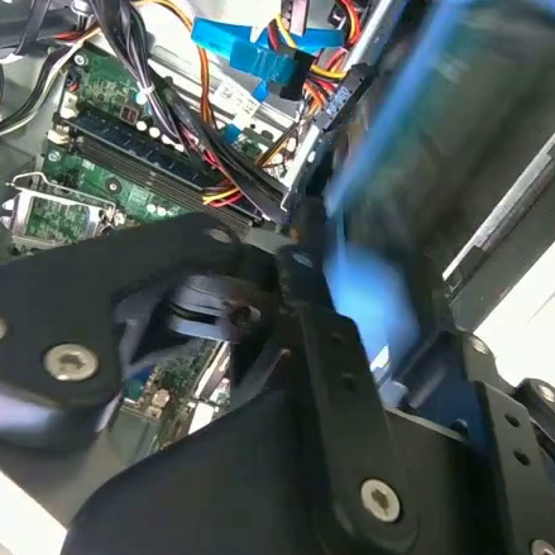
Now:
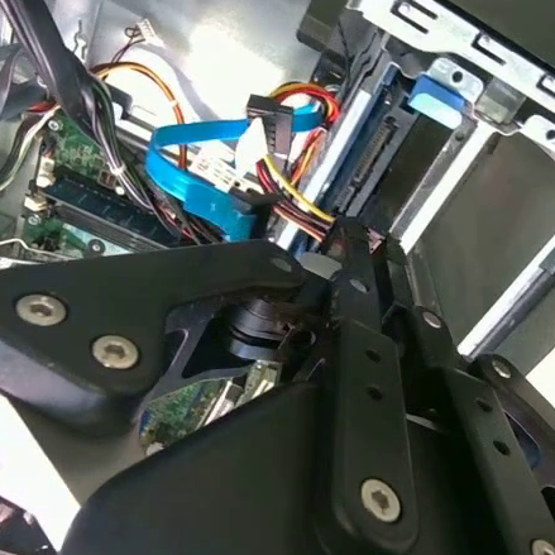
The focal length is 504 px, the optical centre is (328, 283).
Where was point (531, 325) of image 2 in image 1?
[540, 211]
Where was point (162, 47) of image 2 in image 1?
out of view
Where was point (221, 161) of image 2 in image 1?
[244, 90]
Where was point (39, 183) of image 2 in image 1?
[63, 115]
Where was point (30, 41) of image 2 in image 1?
out of view
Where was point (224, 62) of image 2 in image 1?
[245, 4]
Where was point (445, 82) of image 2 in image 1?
out of view
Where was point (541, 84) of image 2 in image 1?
out of view
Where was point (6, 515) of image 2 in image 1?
hidden
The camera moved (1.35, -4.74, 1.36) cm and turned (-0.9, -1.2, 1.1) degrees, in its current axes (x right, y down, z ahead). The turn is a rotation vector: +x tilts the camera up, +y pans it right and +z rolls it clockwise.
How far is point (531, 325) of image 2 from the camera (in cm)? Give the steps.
Same point in image 1: (540, 211)
Lens distortion: small
Without the rotation = (540, 211) rotated by (0.9, 1.2, -1.1) degrees = (552, 198)
Parallax in y = 198 - 325 = -127 px
Pixels from centre = 198 - 283 = -85 px
Depth = (focal length * move down - pixels from centre * move ahead) / parallax = (504 * (-4.74) - (-85) * 1.36) / (-127) = (-2388.96 - (-115.6)) / (-127) = -2273.36 / (-127) = 17.9 cm
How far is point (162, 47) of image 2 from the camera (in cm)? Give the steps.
Same point in image 1: out of view, so can't triangulate
Depth by eye ≈ 29.2 cm
